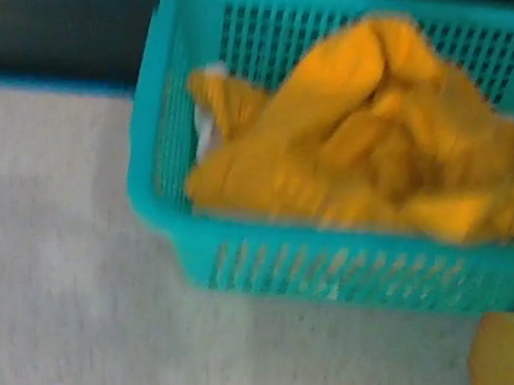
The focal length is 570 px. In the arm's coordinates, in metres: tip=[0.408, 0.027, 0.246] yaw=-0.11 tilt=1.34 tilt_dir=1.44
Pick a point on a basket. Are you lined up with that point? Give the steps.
Basket: at (323, 279)
Where the gripper would land if lowered vertically: below the image
Error right in the image ≈ 0.094 m
Error up in the image ≈ 0.148 m
Image right, in the arm's axes = (cos(yaw), sin(yaw)) = (cos(-0.11), sin(-0.11)) = (0.994, -0.110)
Image up, in the arm's axes = (-sin(yaw), cos(yaw)) = (0.110, 0.994)
Move = error right · image right + error up · image up = 0.094 · (0.994, -0.110) + 0.148 · (0.110, 0.994) = (0.110, 0.137) m
New position = tip + move = (0.408, 0.027) + (0.110, 0.137) = (0.518, 0.164) m
Distance to move = √(0.110² + 0.137²) = 0.176 m
Lined up (within 0.02 m)? 0.176 ≥ 0.02, so no
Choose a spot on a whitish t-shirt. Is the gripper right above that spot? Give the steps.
Whitish t-shirt: at (205, 135)
Where the gripper would land if lowered vertically: below the image
Error right in the image ≈ 0.031 m
Error up in the image ≈ 0.276 m
Image right, in the arm's axes = (cos(yaw), sin(yaw)) = (cos(-0.11), sin(-0.11)) = (0.994, -0.110)
Image up, in the arm's axes = (-sin(yaw), cos(yaw)) = (0.110, 0.994)
Move = error right · image right + error up · image up = 0.031 · (0.994, -0.110) + 0.276 · (0.110, 0.994) = (0.061, 0.271) m
New position = tip + move = (0.408, 0.027) + (0.061, 0.271) = (0.469, 0.298) m
Distance to move = √(0.061² + 0.271²) = 0.278 m
Lined up (within 0.02 m)? 0.278 ≥ 0.02, so no
